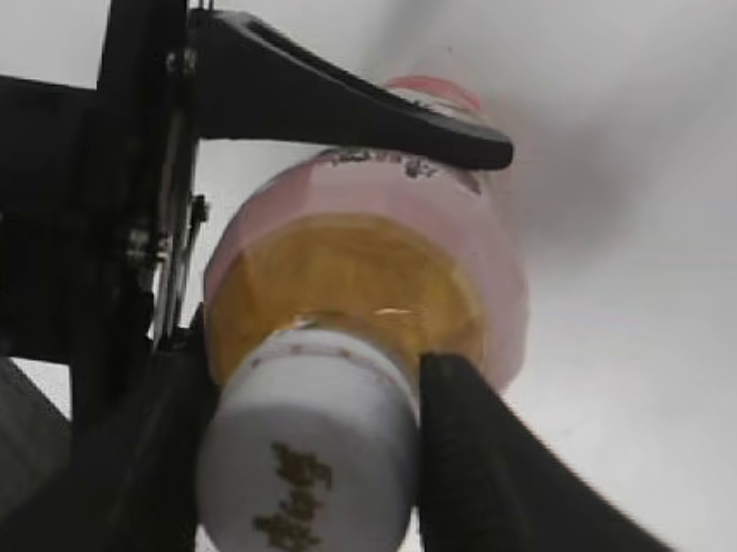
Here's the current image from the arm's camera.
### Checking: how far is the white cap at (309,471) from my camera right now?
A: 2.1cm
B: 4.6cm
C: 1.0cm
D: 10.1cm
D

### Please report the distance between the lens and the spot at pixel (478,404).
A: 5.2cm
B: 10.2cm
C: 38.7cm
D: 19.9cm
B

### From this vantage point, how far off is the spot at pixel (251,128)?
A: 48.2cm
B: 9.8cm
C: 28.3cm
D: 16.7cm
D

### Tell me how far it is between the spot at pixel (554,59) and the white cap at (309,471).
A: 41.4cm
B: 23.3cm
B

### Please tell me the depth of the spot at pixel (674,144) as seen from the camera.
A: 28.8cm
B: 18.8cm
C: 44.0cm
A

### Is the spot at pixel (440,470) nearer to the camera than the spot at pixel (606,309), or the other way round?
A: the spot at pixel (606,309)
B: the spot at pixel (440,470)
B

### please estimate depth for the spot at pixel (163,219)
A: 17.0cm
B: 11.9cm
A

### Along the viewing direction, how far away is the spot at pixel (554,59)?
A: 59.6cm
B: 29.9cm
B

